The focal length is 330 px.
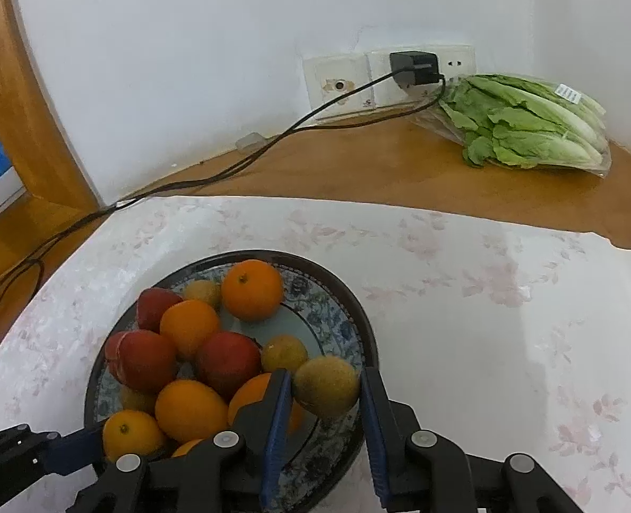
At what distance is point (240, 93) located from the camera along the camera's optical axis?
0.389m

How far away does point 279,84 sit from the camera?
0.394m

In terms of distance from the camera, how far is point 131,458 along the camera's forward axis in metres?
0.063

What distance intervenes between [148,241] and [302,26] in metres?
0.326

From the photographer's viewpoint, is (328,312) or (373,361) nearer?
(373,361)

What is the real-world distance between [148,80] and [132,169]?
12.9cm

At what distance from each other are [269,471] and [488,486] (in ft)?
0.183

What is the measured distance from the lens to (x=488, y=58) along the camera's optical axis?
415mm

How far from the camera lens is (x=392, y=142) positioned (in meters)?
0.356

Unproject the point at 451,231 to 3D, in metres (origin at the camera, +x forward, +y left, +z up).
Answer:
(0.224, -0.099, 0.020)

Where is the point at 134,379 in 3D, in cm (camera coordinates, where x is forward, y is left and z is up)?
(13.1, 8.8, -5.6)

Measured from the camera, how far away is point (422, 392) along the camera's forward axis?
0.144 m

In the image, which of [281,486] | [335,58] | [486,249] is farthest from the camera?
[335,58]

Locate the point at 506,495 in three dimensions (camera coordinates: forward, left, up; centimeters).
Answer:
(5.3, -4.6, -5.6)

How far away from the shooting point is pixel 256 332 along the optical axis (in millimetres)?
183

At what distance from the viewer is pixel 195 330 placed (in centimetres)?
15.8

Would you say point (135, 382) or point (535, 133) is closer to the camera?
point (135, 382)

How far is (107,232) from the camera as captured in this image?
339 mm

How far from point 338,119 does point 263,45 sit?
149 millimetres

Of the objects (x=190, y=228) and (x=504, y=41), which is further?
(x=504, y=41)

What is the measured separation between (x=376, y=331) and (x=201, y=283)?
0.108m

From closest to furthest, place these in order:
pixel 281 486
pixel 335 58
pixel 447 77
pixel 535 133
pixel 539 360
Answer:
pixel 281 486
pixel 539 360
pixel 535 133
pixel 335 58
pixel 447 77

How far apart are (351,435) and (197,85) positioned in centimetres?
42.1
